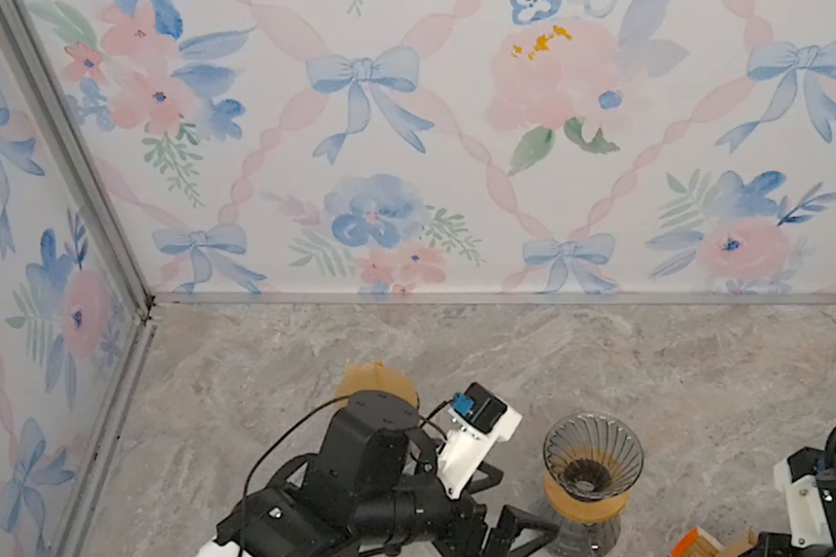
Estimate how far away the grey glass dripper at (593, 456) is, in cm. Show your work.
Edges: (593, 411), (593, 500)
Real span ≈ 10.7 cm
Apparent span = 500 − 411 = 89 px
Focal length ≈ 770 px
Depth = focal length × real span ÷ apparent span = 770 × 10.7 ÷ 89 = 92.6 cm
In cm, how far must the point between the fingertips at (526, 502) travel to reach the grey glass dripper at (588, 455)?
20.1
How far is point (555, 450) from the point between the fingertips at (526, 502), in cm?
15.6
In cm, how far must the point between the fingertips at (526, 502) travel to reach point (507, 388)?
42.1
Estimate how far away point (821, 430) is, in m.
1.09
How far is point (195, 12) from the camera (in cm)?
93.3
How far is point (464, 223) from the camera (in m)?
1.19
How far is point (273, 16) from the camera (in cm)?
94.0
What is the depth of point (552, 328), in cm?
121.2
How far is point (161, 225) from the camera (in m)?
1.18
